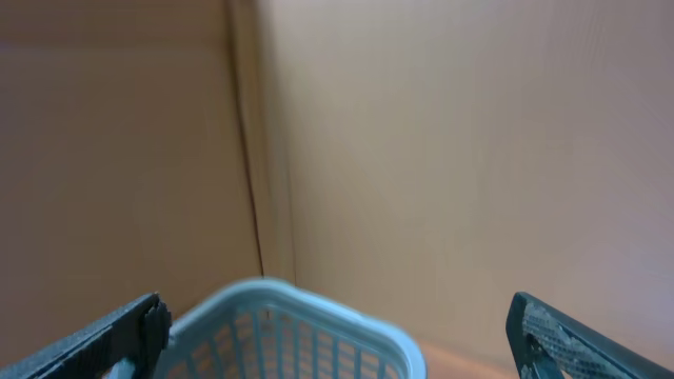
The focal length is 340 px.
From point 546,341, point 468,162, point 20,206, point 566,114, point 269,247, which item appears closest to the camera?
point 546,341

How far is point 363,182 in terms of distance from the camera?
2.382 ft

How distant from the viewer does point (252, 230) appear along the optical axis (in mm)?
769

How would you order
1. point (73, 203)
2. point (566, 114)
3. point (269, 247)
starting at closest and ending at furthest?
point (73, 203)
point (566, 114)
point (269, 247)

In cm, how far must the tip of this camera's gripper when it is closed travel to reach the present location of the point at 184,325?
41.9

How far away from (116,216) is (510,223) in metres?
0.648

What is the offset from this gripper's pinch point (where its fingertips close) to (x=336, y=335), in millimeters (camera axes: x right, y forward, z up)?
(0, 360, -160)

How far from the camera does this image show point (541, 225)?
1.891ft

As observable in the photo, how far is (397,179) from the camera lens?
2.241ft

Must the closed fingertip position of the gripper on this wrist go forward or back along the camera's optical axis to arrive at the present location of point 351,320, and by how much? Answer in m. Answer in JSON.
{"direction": "forward", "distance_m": 0.341}

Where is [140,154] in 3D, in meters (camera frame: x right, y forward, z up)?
(-0.312, 0.537, 0.057)

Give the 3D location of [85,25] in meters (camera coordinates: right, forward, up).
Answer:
(-0.340, 0.456, 0.223)

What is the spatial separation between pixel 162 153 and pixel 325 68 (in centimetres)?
34.4

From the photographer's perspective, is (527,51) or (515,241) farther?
(515,241)

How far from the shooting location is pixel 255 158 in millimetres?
755

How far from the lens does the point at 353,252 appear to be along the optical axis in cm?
80.4

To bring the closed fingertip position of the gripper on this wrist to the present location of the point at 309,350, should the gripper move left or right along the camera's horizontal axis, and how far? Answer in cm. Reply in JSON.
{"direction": "left", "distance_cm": 4.0}

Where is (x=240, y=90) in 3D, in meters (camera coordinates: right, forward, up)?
(-0.199, 0.699, 0.206)

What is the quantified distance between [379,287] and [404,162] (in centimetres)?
31.3

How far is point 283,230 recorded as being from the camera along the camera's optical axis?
0.865 metres

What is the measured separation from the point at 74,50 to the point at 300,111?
0.403m

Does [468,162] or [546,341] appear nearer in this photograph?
[546,341]

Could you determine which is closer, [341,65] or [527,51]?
[527,51]

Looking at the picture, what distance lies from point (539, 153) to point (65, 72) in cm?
69.3

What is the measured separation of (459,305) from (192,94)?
66.5 cm

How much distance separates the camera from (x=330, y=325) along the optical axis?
1.506ft

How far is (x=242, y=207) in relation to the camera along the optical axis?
73.7 centimetres
